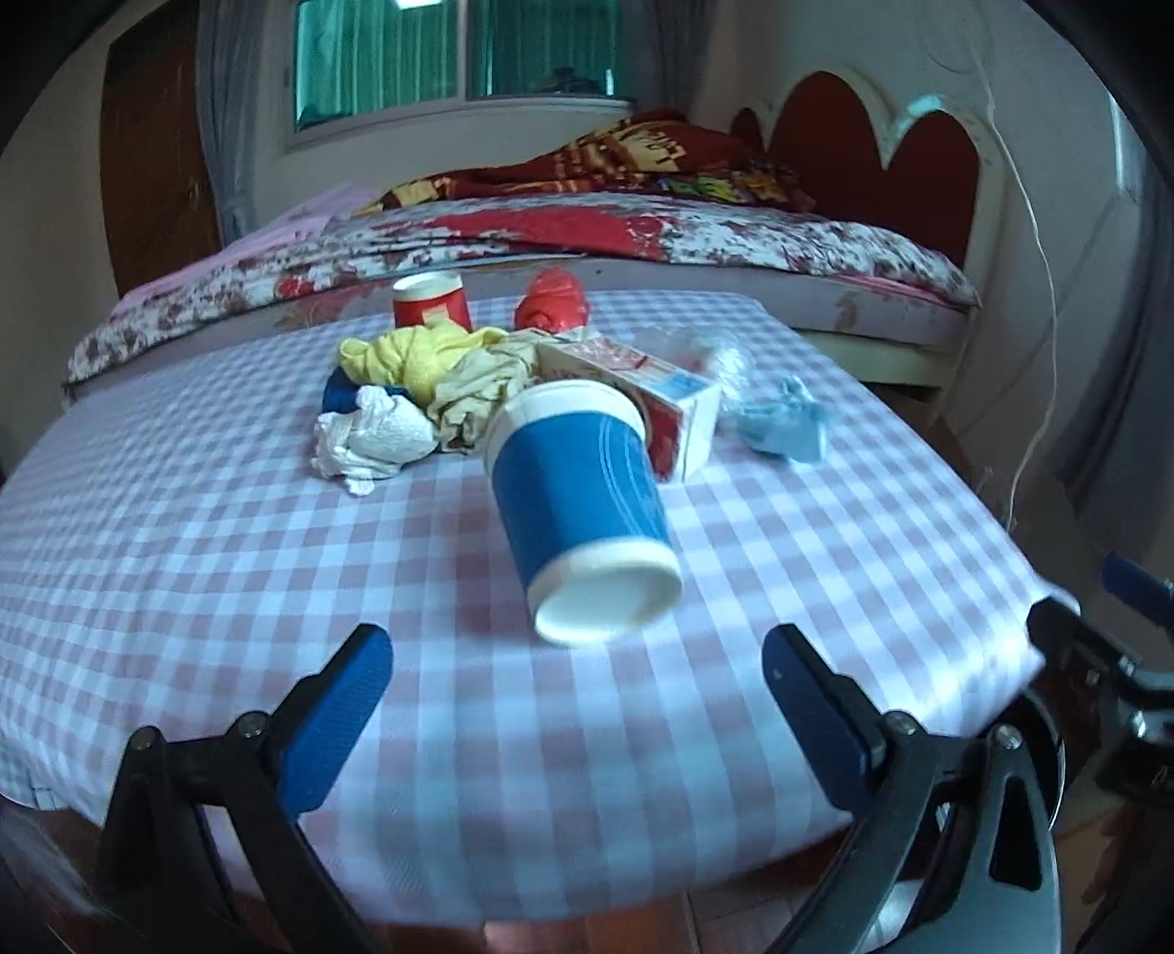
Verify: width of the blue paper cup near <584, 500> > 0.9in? yes
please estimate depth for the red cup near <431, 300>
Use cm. I'd say 28.3cm.
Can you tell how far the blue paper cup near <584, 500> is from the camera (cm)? It's about 14.2cm away.
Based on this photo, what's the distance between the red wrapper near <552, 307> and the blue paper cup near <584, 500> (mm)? 216mm
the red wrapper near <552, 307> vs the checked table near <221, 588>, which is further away My answer is the red wrapper.
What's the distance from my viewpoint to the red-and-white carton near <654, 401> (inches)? Roughly 8.2in.
